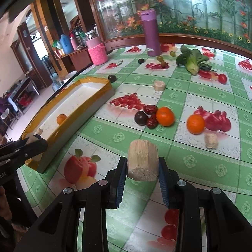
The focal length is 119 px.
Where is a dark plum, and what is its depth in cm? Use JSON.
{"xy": [141, 118], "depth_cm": 22.1}
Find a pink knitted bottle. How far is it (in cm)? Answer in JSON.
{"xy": [98, 52], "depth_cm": 44.5}
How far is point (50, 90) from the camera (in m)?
2.442
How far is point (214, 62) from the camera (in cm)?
36.8
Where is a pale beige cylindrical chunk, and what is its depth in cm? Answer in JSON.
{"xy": [143, 163], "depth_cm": 9.9}
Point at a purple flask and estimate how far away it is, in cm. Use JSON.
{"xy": [151, 33], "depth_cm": 36.7}
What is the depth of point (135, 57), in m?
0.471
